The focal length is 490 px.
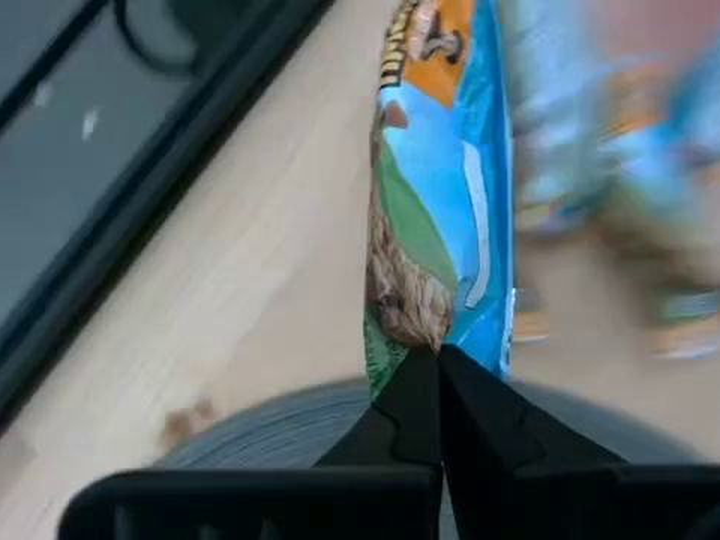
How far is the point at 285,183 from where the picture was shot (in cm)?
23.8

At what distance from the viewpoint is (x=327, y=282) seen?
0.223m

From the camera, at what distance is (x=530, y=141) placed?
18.8 centimetres

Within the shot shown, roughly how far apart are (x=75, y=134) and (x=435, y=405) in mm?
268

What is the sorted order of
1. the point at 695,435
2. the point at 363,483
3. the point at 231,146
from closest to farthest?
the point at 363,483 → the point at 695,435 → the point at 231,146

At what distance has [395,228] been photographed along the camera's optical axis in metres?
0.112

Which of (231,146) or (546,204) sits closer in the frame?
(546,204)

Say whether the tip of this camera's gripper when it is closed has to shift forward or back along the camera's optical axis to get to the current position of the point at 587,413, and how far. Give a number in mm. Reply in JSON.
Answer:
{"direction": "forward", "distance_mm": 80}

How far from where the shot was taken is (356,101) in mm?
241

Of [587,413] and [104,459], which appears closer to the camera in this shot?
[587,413]

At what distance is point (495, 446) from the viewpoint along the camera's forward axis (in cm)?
6.3

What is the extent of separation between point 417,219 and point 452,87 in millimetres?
37

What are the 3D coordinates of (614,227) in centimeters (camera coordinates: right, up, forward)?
(11.0, 1.9, 20.4)

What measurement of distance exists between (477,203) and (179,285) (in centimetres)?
16.6

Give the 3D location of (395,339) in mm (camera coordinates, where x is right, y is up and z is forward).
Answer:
(8, -16, 110)

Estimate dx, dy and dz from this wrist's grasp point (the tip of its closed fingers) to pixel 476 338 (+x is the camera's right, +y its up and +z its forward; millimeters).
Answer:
(11, 4, 2)

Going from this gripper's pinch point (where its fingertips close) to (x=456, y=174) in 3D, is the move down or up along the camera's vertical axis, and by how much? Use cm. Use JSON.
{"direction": "up", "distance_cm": 4.3}

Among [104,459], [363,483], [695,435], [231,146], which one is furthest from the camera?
[231,146]

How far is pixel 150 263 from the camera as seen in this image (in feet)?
0.788

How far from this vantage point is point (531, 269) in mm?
207

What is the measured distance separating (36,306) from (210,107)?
0.414ft

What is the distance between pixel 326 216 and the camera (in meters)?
0.230

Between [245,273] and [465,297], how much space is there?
5.63 inches

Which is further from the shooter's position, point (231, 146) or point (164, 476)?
point (231, 146)

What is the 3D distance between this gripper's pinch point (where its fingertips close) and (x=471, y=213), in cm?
3.6

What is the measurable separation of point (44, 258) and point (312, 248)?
13.7cm

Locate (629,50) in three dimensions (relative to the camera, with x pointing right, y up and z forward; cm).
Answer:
(12.9, 10.5, 22.5)
